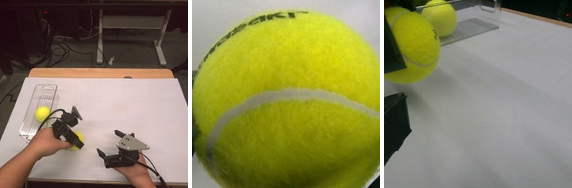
The yellow tennis ball at pixel <290, 113> has a depth from the camera of 0.056 meters.
Looking through the camera, the surface at <197, 29> is about 0.138 meters away.
In the depth comparison of the surface at <365, 35> and the surface at <318, 37>, the closer one is the surface at <318, 37>.
The range from the camera to the surface at <210, 80> is 0.063 meters.
Along the camera's viewing axis, the surface at <283, 88> is 0.055 meters out.
From the viewpoint of this photo, the surface at <237, 150> is 0.059 meters away.
Measured in 3D, the distance from the yellow tennis ball at pixel <290, 113> to the surface at <237, 150> is 0.016 meters.
